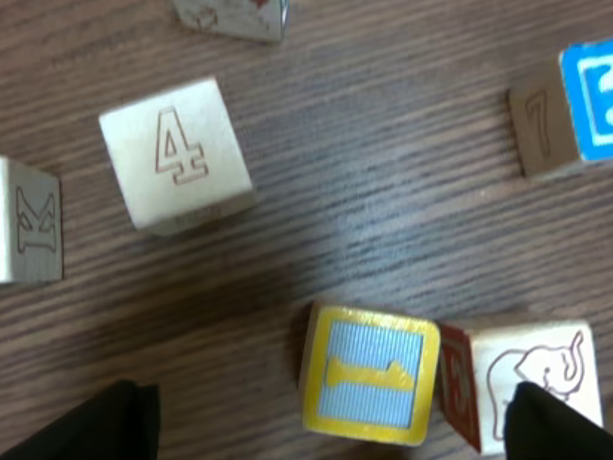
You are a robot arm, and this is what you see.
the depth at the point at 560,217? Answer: The depth is 14.7cm.
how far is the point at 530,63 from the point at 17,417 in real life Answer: ~18.8cm
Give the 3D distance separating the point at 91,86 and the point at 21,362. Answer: Roughly 8.4cm.
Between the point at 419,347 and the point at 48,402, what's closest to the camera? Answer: The point at 419,347.
